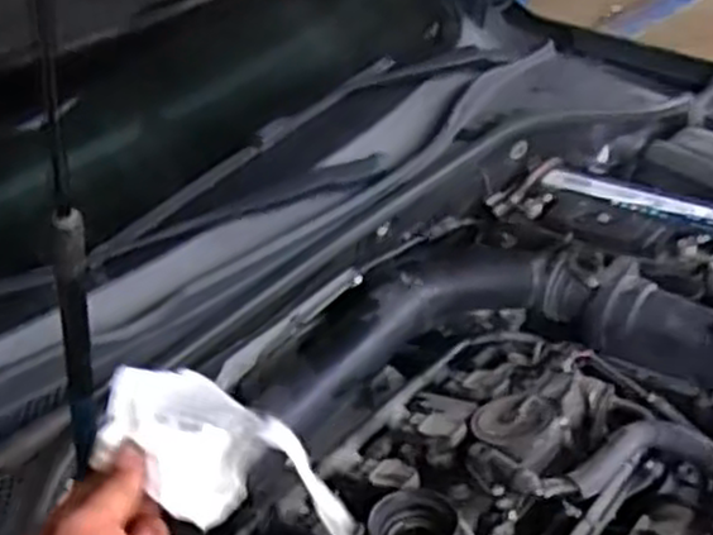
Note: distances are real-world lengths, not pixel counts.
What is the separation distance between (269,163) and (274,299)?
7.57 inches

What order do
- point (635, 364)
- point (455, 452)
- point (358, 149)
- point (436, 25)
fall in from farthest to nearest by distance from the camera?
point (436, 25) > point (358, 149) > point (635, 364) > point (455, 452)

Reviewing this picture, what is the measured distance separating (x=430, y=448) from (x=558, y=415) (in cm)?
14.0

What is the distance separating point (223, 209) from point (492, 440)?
1.365ft

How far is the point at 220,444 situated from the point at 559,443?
1.907ft

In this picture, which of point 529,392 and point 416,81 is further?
point 416,81

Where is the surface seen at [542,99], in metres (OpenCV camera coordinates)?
(0.270, -0.243, 1.377)

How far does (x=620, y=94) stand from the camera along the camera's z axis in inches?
55.60

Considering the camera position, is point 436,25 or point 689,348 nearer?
point 689,348

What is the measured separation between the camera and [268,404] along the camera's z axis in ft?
3.33

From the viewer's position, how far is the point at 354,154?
125.2cm

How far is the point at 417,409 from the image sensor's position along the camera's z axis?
105.4 cm

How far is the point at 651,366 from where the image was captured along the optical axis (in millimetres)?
1095

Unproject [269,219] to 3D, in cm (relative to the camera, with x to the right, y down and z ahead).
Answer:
(-10.5, -5.8, 114.1)

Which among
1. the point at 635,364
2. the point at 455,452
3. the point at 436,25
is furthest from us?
the point at 436,25

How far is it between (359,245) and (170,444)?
0.65 meters

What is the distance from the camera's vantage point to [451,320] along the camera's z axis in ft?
4.03

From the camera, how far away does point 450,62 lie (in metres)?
1.40

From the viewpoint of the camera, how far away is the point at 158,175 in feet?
3.76

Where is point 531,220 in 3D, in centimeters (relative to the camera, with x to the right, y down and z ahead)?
(23.5, -6.3, 127.1)

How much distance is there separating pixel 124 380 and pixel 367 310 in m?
0.58

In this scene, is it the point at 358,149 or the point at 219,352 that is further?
the point at 358,149

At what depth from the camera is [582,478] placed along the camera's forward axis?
3.123ft
